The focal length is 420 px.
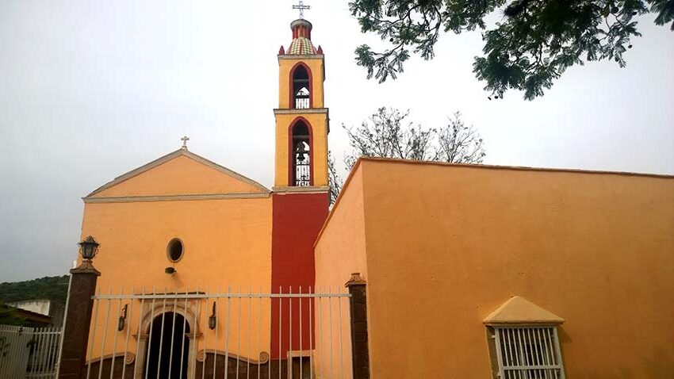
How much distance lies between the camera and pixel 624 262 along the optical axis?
17.4 feet

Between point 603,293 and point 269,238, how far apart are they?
7289mm

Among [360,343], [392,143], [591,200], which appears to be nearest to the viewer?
[360,343]

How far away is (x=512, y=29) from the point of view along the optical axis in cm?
477

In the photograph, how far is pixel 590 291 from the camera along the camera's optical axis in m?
5.06

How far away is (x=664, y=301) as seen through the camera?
17.2ft

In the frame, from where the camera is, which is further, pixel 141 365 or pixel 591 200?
pixel 141 365

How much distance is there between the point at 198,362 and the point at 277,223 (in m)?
3.62

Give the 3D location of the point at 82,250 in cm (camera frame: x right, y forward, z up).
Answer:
(-316, 526, -77)

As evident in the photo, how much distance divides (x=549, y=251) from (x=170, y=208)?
28.9ft

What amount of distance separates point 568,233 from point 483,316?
5.42ft

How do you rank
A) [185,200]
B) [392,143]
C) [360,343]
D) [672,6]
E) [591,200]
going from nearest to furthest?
[672,6], [360,343], [591,200], [185,200], [392,143]

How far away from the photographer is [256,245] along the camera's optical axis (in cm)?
1045

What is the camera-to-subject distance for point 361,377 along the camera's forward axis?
4.37 m

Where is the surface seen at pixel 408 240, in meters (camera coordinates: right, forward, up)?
(0.83, 4.89, -0.59)

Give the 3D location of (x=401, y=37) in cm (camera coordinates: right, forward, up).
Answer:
(78, 511, 183)

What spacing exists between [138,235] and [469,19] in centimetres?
908

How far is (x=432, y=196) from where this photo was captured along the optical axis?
5.14 metres

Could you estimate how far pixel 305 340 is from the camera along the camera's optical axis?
32.1 feet

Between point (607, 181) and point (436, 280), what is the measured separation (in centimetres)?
291

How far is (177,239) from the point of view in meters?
10.5

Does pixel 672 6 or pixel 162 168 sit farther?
pixel 162 168

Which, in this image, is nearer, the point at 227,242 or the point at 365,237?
the point at 365,237
